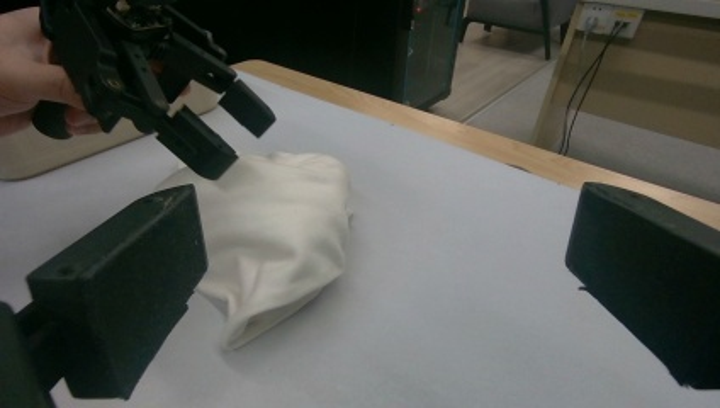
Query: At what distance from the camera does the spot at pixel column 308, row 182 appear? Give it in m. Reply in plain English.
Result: It's 0.245 metres away.
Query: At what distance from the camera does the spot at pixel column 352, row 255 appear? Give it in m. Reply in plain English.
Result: It's 0.288 metres away.
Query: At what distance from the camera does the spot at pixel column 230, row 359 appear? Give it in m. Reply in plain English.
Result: It's 0.219 metres away.
